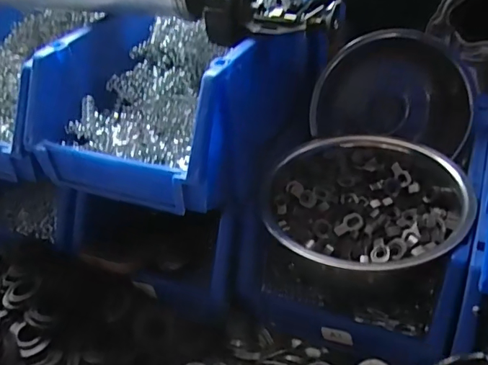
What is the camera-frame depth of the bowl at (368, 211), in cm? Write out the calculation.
Opposite edges: (261, 202), (477, 202)
Physical size across the view ≈ 21.4 cm
Size in the image = 477 - 261 = 216 px
Focal length ≈ 490 px
Distance = focal length * physical size / size in the image = 490 * 21.4 / 216 = 48.5 cm
